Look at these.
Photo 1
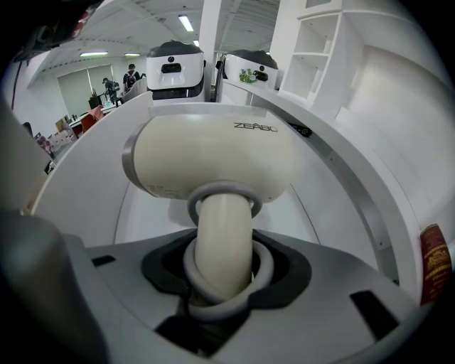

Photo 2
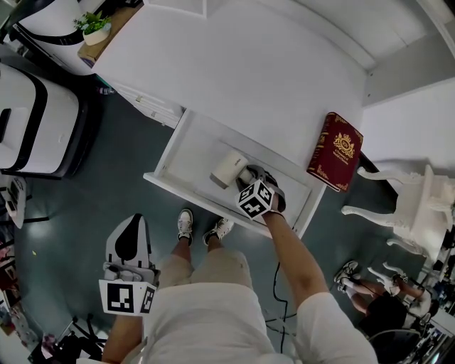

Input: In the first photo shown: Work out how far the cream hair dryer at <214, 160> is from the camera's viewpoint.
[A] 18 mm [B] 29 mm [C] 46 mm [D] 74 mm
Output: D
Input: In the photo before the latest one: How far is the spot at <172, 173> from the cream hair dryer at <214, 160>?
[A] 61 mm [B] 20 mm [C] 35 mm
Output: C
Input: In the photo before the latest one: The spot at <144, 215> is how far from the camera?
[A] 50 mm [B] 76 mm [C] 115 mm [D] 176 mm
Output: C
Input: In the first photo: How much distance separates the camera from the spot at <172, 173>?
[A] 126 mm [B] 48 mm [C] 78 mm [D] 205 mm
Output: C
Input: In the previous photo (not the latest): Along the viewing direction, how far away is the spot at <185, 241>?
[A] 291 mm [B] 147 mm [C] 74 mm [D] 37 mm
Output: C
